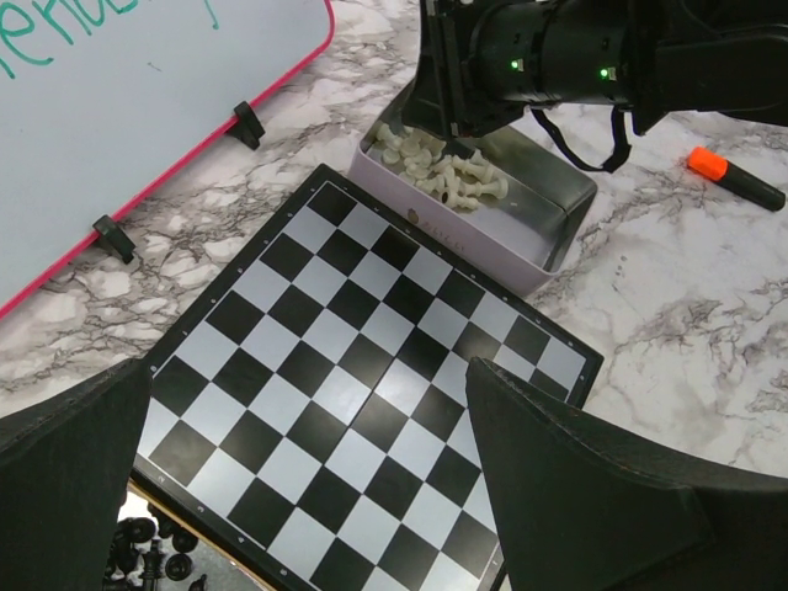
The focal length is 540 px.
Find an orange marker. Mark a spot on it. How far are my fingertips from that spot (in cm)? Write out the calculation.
Where the fingertips would meet: pixel (306, 369), depth ~ 14.9 cm
Orange marker: pixel (735, 179), depth ~ 54.6 cm
Ahead = object depth - fingertip depth = 54.6 - 14.9 = 39.7 cm
Right of the fingertips ~ 42.5 cm
Down from the fingertips ~ -14.6 cm
Distance = sqrt(ahead**2 + right**2 + down**2) = sqrt(39.7**2 + 42.5**2 + (-14.6)**2) = 60.0 cm
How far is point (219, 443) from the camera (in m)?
0.353
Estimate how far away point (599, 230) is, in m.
0.502
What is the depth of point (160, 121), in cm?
39.5
